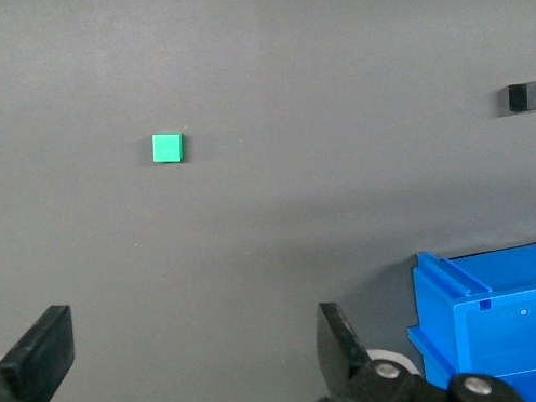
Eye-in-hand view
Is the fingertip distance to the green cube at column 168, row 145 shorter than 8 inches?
No
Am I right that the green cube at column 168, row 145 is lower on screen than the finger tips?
No
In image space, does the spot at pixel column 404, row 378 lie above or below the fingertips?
Below
